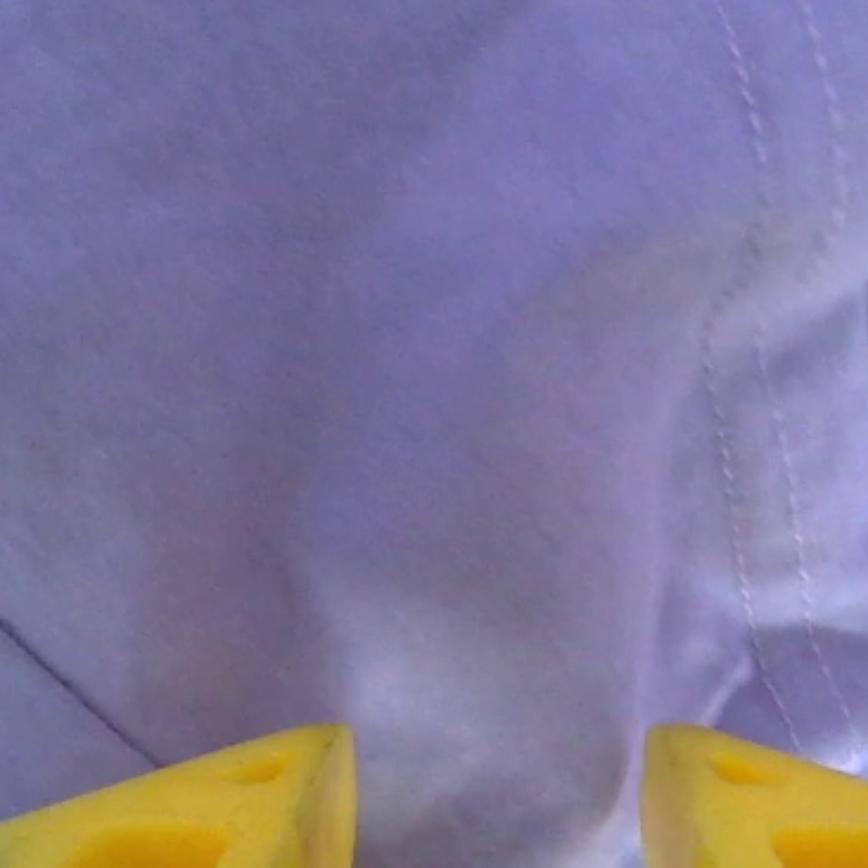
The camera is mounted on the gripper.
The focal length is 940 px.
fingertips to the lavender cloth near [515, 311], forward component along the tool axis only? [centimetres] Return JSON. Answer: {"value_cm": 1.5}
